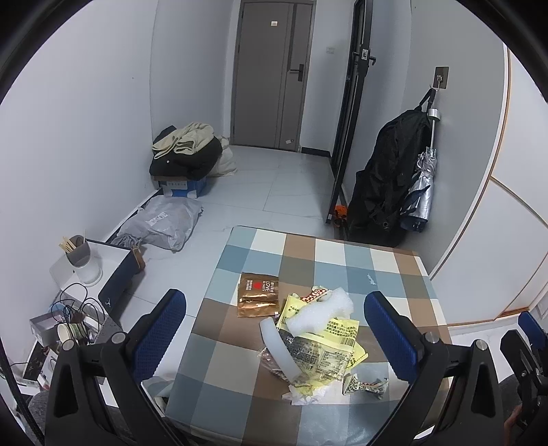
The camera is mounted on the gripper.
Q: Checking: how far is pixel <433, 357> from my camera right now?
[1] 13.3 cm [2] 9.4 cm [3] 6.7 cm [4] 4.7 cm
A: 4
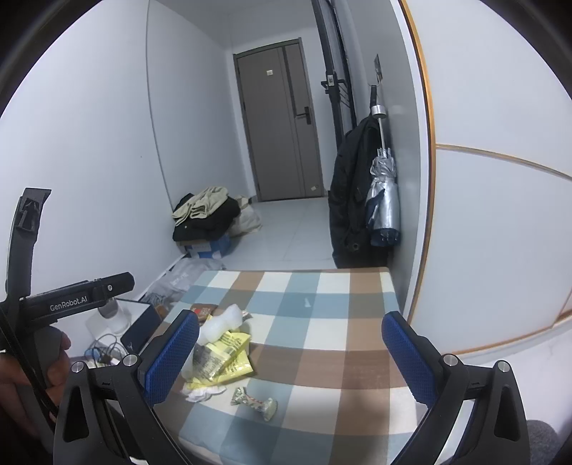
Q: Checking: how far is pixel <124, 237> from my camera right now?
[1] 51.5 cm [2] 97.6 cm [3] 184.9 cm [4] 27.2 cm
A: 2
